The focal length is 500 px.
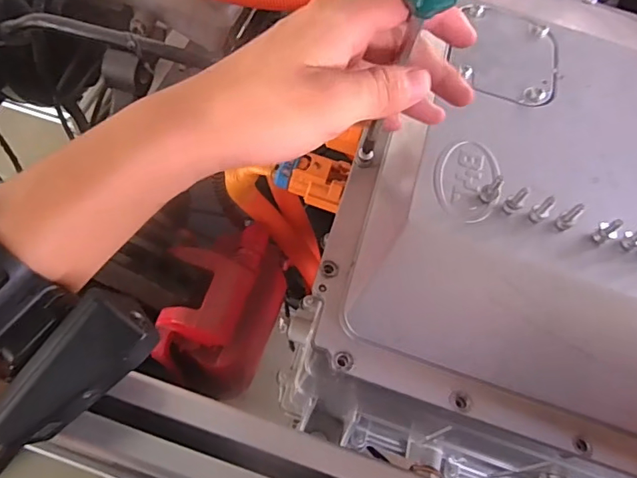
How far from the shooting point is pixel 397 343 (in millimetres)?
255

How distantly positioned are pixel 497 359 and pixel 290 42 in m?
0.18

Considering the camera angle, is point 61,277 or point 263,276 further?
point 263,276

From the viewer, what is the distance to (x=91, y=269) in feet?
0.71

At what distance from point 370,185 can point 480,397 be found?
132 mm

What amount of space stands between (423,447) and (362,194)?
0.18 meters

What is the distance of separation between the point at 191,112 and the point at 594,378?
23.6 cm

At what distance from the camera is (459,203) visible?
284mm

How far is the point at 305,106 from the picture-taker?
20.1 centimetres

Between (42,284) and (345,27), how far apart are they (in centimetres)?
16.6

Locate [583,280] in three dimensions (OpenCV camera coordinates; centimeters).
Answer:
(14.2, 2.2, 27.6)

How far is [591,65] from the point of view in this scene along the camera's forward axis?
1.211ft

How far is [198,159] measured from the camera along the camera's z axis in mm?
212

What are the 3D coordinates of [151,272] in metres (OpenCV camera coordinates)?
(-0.130, 0.026, 0.382)

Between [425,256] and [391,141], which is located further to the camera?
[391,141]

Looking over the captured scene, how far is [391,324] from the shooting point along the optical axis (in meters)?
0.26

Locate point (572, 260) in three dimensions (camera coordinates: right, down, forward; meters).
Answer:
(0.140, 0.012, 0.283)

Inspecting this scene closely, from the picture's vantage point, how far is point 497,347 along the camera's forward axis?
259 mm

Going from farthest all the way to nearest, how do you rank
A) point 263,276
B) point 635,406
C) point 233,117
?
point 263,276 > point 635,406 > point 233,117

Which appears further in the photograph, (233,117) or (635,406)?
(635,406)

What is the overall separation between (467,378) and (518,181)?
0.13 m

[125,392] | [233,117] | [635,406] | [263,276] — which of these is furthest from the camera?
[263,276]

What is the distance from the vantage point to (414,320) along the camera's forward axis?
0.26 metres
